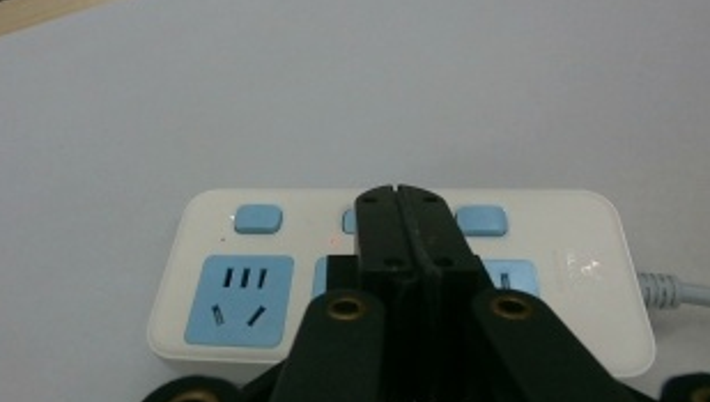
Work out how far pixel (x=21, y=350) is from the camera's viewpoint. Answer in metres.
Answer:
0.205 metres from the camera.
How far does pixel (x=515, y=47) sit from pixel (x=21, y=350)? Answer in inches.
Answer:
They're about 11.4 inches apart.
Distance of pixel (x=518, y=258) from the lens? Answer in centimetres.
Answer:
17.8 centimetres from the camera.
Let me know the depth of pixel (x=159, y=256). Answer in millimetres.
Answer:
Its depth is about 227 millimetres.
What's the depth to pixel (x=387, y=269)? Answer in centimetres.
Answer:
8.1 centimetres, roughly.
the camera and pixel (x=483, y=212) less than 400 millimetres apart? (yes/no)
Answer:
yes
